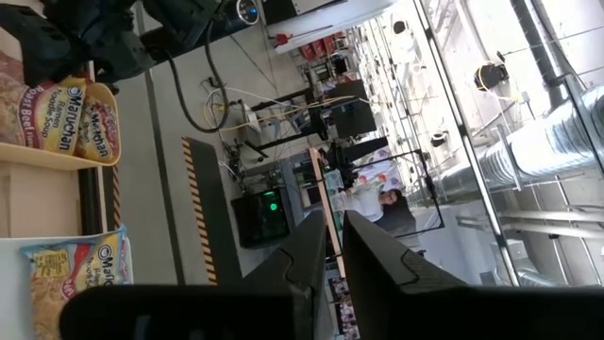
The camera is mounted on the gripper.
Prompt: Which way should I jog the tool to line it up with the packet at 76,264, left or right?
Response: Left.

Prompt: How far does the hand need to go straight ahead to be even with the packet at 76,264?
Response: 9.2 inches.

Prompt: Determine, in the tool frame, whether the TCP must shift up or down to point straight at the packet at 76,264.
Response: Down.

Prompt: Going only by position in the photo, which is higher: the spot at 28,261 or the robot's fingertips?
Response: The robot's fingertips.

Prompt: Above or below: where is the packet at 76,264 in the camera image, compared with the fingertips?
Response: Below.

